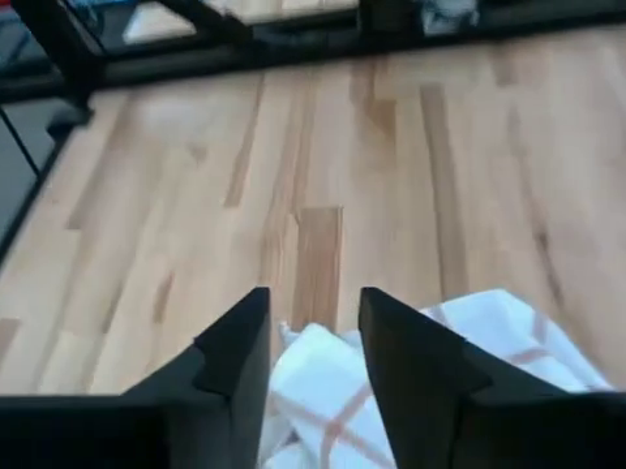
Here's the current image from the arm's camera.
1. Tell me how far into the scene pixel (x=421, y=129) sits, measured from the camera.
38.5 cm.
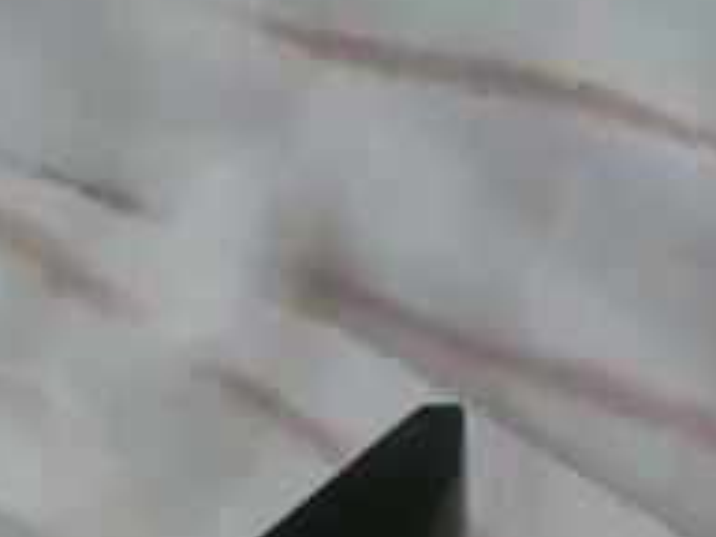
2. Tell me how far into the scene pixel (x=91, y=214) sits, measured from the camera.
28.8 cm.
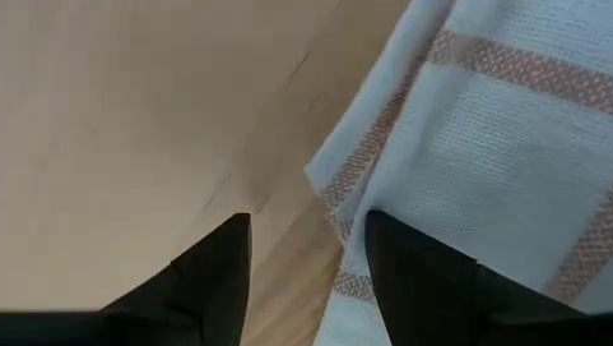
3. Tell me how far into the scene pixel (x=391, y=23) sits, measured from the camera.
9.7 cm.
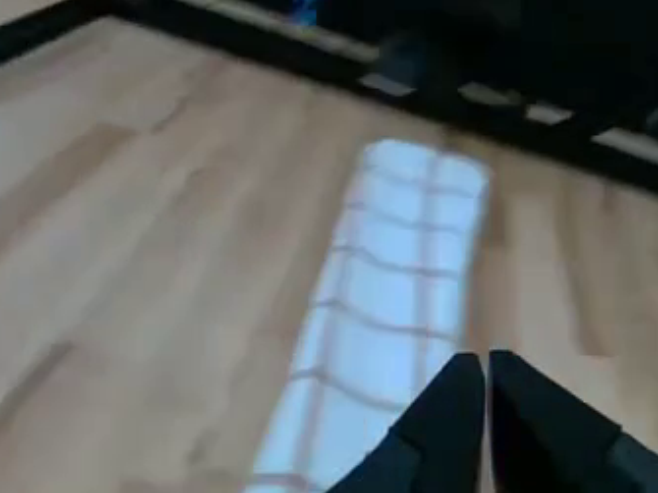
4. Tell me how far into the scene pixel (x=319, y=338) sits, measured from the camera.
36.5 cm.
